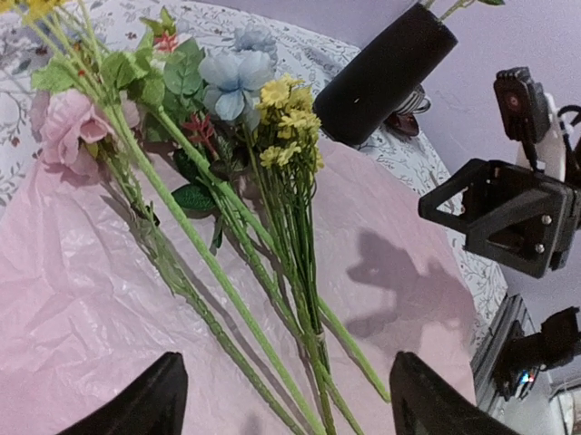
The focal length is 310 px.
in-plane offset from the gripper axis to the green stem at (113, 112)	0.121 m left; 0.071 m up.
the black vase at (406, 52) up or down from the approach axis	Up.
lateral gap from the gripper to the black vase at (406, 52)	0.137 m right.
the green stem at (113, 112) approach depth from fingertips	0.132 m.
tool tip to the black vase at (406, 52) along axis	0.301 m.
